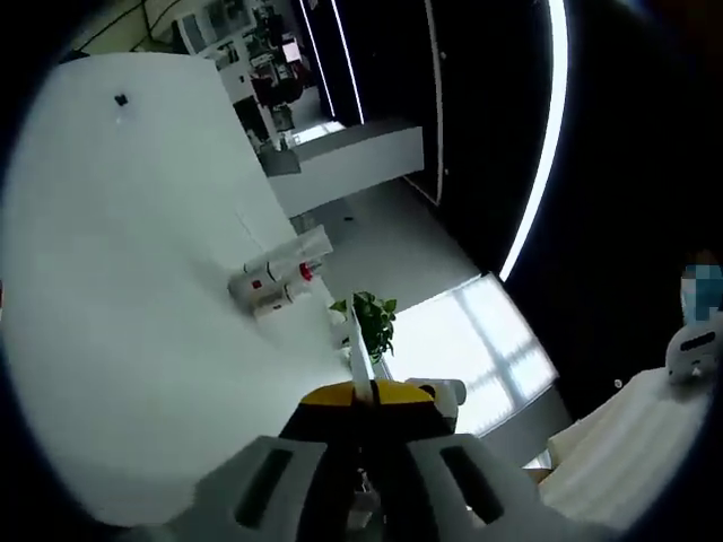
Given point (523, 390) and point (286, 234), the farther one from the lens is point (523, 390).
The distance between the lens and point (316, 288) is 1.3 m.
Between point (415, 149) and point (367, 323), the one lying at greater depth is point (415, 149).
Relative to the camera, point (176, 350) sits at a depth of 0.2 m.
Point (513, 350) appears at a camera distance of 2.3 m.
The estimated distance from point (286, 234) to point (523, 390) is 2.8 m.
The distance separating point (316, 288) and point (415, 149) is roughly 2.6 m.
